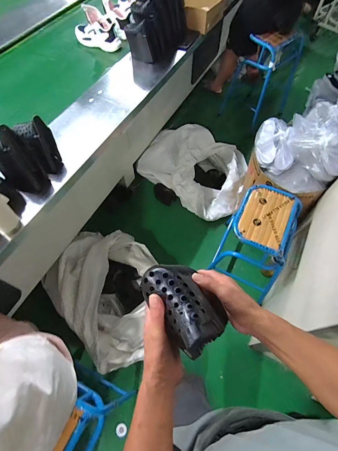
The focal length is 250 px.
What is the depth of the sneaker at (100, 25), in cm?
118.4
